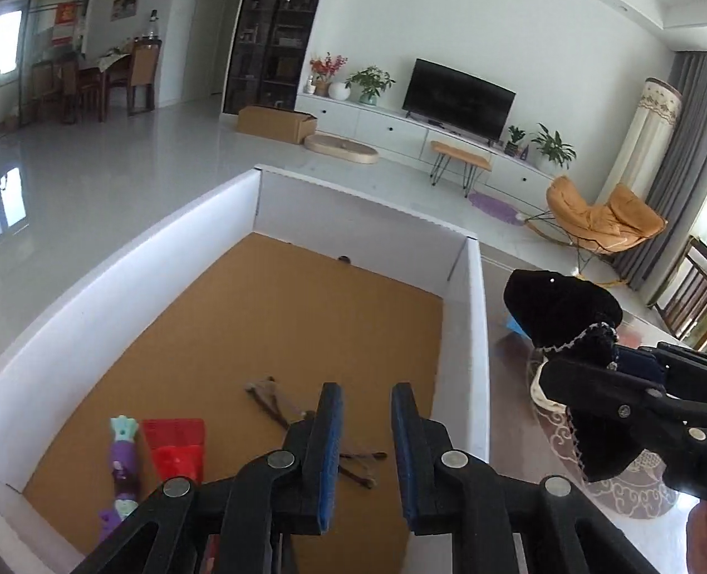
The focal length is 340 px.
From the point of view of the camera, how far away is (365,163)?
2488 millimetres

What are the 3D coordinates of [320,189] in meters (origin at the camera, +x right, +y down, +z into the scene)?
(-0.042, -0.124, 0.425)

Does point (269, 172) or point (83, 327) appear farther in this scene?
point (269, 172)

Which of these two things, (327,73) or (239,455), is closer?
(239,455)

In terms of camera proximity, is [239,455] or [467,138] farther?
[467,138]

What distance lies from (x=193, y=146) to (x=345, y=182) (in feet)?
4.27

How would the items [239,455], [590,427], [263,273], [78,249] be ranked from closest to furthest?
[590,427], [239,455], [263,273], [78,249]

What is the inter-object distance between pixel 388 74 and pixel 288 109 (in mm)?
915

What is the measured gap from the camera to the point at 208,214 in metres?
0.35

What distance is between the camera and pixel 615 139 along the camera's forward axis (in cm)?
206.6

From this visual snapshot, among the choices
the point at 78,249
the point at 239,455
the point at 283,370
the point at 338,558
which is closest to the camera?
the point at 338,558

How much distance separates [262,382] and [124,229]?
61.31 inches

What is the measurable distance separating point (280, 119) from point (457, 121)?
1429 mm

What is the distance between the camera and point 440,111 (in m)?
2.51

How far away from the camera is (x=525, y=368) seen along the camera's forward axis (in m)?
0.39

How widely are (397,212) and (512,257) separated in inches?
13.96

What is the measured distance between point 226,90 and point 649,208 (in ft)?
12.16

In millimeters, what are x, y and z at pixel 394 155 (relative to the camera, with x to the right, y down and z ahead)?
(330, -1090, 2672)

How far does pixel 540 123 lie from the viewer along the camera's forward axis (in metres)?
2.28

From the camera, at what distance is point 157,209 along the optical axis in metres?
1.57

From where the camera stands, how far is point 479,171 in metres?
2.52

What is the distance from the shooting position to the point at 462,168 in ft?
8.33

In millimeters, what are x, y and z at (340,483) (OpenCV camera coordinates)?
(-11, 152, 235)
